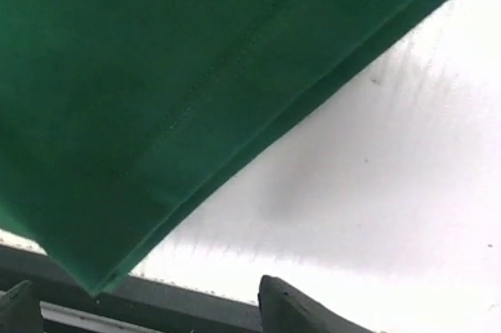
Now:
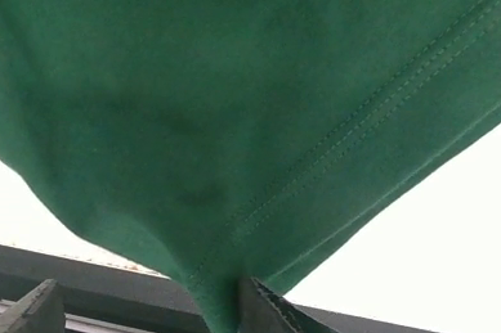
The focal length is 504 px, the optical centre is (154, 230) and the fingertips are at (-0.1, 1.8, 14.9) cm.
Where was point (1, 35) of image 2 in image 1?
out of view
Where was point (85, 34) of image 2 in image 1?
out of view
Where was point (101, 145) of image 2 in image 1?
out of view
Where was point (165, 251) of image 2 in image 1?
[23, 218]
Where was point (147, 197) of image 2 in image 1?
[2, 168]
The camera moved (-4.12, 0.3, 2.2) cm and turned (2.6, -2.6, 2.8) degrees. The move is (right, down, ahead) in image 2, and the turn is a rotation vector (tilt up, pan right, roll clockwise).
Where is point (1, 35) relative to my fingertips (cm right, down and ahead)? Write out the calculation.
Match in image 1: out of view, so can't triangulate
Depth by eye ~ 13.3 cm
Right of the camera = (x - centre x) * depth / focal length = (1 - 154) * 13.3 / 504 = -4.0 cm
Down from the camera = (y - centre y) * depth / focal length = (35 - 230) * 13.3 / 504 = -5.1 cm
Offset = (right, down, depth) - fingertips = (-4.0, -5.1, 13.3) - (-0.1, 1.8, 14.9) = (-3.9, -6.9, -1.6) cm
Between the fingers? no
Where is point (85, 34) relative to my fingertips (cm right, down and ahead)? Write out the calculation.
Match in image 1: out of view, so can't triangulate
Depth by eye ~ 13.0 cm
Right of the camera = (x - centre x) * depth / focal length = (85 - 154) * 13.0 / 504 = -1.8 cm
Down from the camera = (y - centre y) * depth / focal length = (34 - 230) * 13.0 / 504 = -5.1 cm
Offset = (right, down, depth) - fingertips = (-1.8, -5.1, 13.0) - (-0.1, 1.8, 14.9) = (-1.7, -6.9, -1.9) cm
Between the fingers? no
